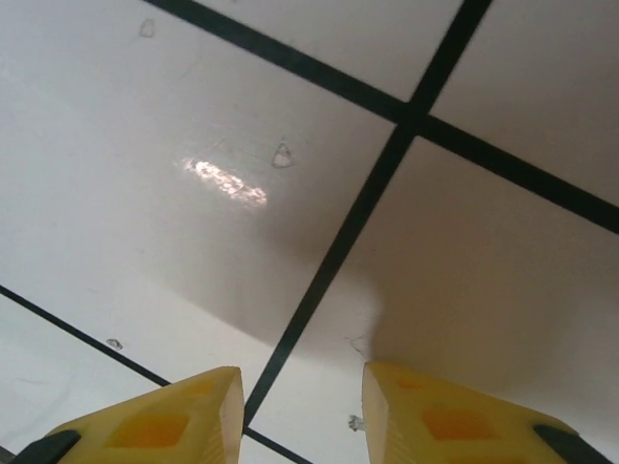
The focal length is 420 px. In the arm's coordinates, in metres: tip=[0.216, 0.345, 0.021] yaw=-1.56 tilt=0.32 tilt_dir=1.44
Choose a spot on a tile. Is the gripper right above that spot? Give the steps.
Tile: at (473, 283)
Spot straight below the gripper: (313, 357)
Gap right in the image ≈ 0.032 m
Gap up in the image ≈ 0.027 m
Image right, in the arm's axes = (cos(yaw), sin(yaw)) = (cos(-1.56), sin(-1.56)) = (0.011, -1.000)
Image up, in the arm's axes = (-sin(yaw), cos(yaw)) = (1.000, 0.011)
Move = gap right * image right + gap up * image up = 0.032 * (0.011, -1.000) + 0.027 * (1.000, 0.011) = (0.027, -0.032) m
Target = tip + move = (0.216, 0.345) + (0.027, -0.032) = (0.243, 0.313) m
Distance to move = sqrt(0.027^2 + (-0.032)^2) = 0.042 m
Lined up (within 0.02 m)? 0.042 >= 0.02, so no
